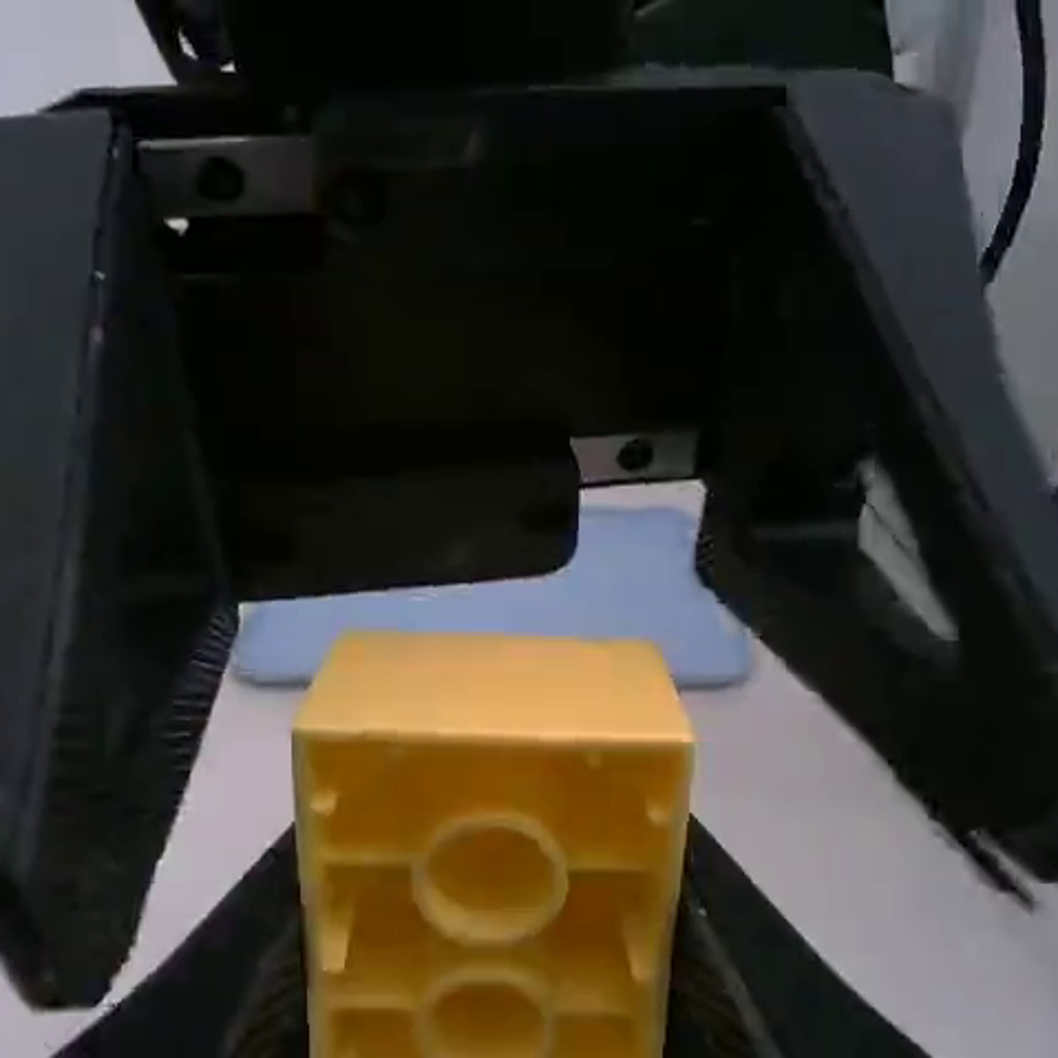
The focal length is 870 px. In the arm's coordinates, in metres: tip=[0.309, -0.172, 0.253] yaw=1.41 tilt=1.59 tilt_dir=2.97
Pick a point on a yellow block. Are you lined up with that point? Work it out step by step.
Yellow block: at (493, 718)
Spot straight below the gripper: (491, 851)
Error right in the image ~ 0.003 m
Error up in the image ~ -0.011 m (as if seen from straight overhead; perspective puts the point's pixel above the landing spot)
Image right, in the arm's axes = (cos(yaw), sin(yaw)) = (cos(1.41), sin(1.41)) = (0.160, 0.987)
Image up, in the arm's axes = (-sin(yaw), cos(yaw)) = (-0.987, 0.160)
Move = error right * image right + error up * image up = 0.003 * (0.160, 0.987) + (-0.011) * (-0.987, 0.160) = (0.011, 0.001) m
Goal = tip + move = (0.309, -0.172) + (0.011, 0.001) = (0.320, -0.171) m
Distance to move = sqrt(0.011**2 + 0.001**2) = 0.011 m
Lined up (within 0.02 m)? 0.011 < 0.02, so yes
